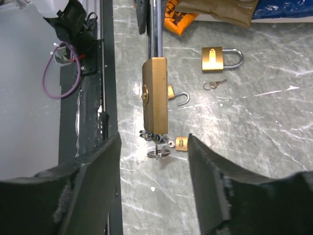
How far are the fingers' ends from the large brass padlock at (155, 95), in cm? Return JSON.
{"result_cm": 5}
